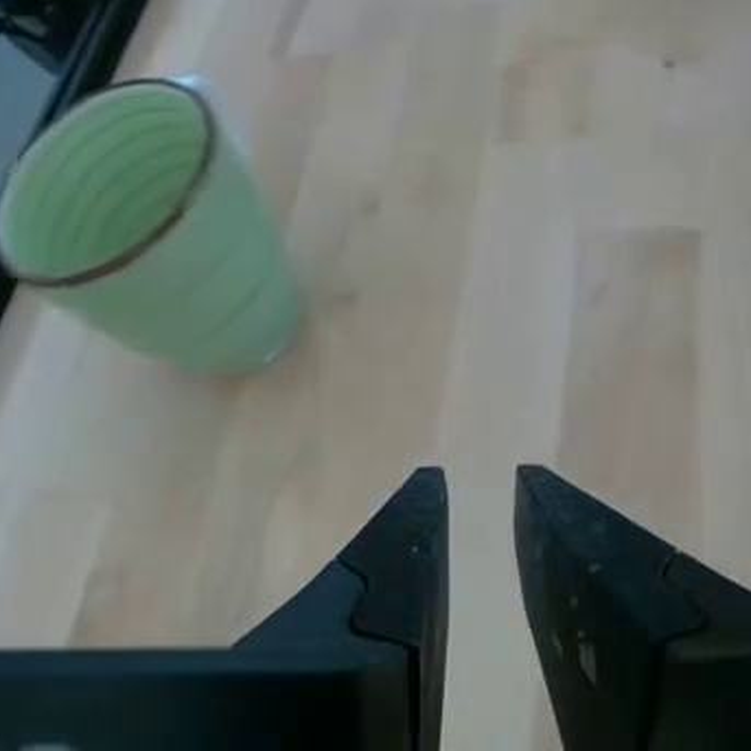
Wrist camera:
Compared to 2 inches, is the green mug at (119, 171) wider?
Yes
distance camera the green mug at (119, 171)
Roughly 27.8 centimeters
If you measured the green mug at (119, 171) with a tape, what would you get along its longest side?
Roughly 11.3 centimeters
